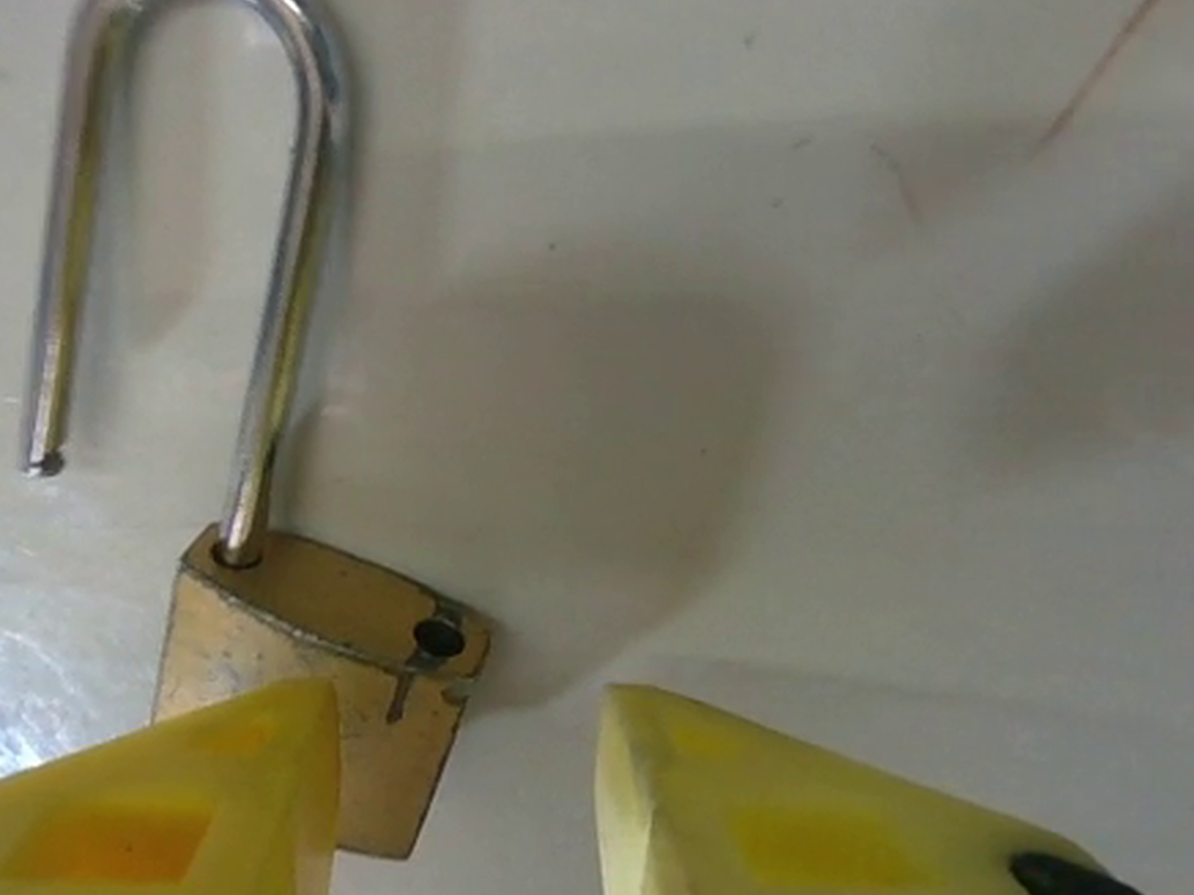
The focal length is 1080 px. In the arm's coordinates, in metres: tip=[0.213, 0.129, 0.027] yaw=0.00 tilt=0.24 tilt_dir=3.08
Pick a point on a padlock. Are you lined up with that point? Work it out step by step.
Padlock: at (302, 639)
Spot straight below the gripper: (482, 697)
Gap right in the picture: about -0.015 m
Gap up in the picture: about 0.006 m
Picture right, in the arm's axes = (cos(yaw), sin(yaw)) = (cos(0.00), sin(0.00)) = (1.000, 0.000)
Picture up, in the arm's axes = (-sin(yaw), cos(yaw)) = (0.000, 1.000)
Move = gap right * picture right + gap up * picture up = -0.015 * (1.000, 0.000) + 0.006 * (0.000, 1.000) = (-0.015, 0.006) m
New position = tip + move = (0.213, 0.129) + (-0.015, 0.006) = (0.198, 0.135) m
Length of the move = sqrt((-0.015)^2 + 0.006^2) = 0.016 m
Lined up (within 0.02 m)? 0.016 < 0.02, so yes
